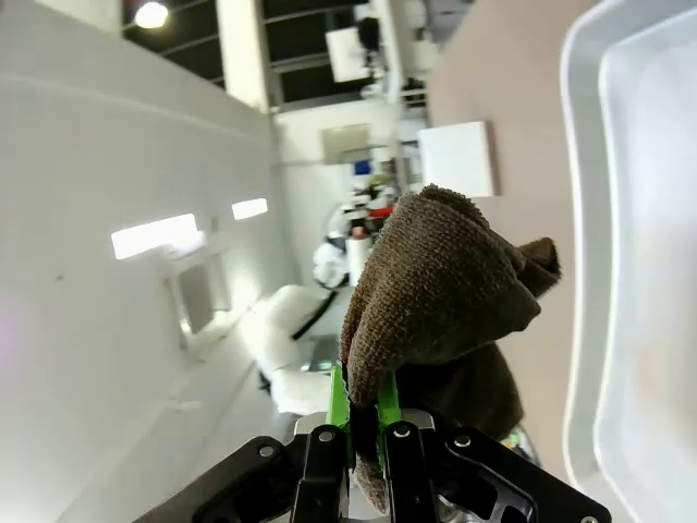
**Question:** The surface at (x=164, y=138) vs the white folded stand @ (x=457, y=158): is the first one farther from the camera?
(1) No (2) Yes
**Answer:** 2

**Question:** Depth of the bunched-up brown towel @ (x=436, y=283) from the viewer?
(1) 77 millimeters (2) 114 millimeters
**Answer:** 2

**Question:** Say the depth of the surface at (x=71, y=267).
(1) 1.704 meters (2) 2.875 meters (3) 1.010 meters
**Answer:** 1

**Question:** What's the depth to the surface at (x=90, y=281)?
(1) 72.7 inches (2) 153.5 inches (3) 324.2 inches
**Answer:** 1

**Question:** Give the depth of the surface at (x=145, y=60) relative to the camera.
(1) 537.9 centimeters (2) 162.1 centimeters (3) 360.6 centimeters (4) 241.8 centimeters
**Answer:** 4

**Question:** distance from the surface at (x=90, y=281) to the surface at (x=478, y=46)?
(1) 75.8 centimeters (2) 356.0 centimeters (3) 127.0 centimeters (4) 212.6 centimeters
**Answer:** 4

